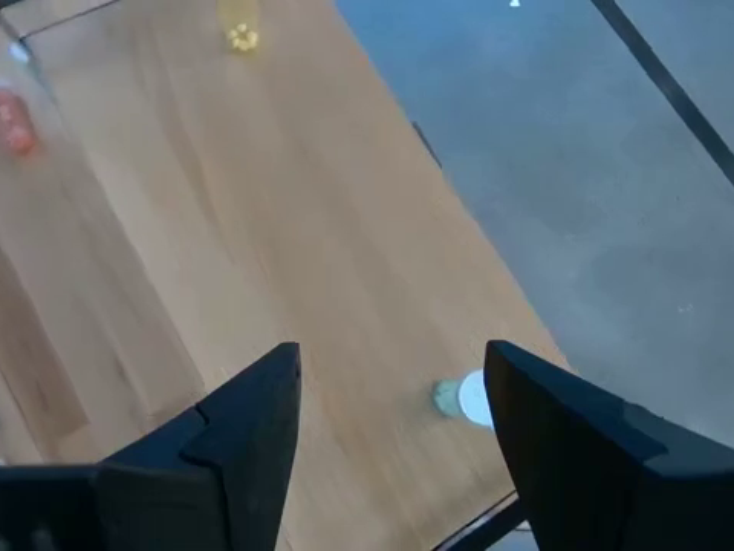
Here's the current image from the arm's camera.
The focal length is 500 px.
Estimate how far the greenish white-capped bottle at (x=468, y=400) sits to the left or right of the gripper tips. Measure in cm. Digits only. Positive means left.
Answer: -4.5
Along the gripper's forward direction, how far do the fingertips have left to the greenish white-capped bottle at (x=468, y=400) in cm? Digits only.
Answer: 10.8
